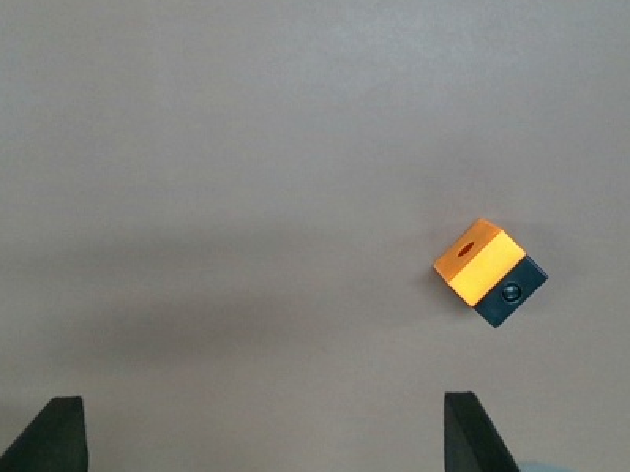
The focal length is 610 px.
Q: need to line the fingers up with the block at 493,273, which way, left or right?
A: Right.
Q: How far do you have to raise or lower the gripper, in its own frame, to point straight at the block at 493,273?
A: Down by 7.3 cm.
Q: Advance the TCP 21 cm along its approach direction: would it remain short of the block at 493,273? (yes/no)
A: Yes.
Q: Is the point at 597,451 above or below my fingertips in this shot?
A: Below.
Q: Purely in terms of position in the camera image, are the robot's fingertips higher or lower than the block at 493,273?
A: Lower.
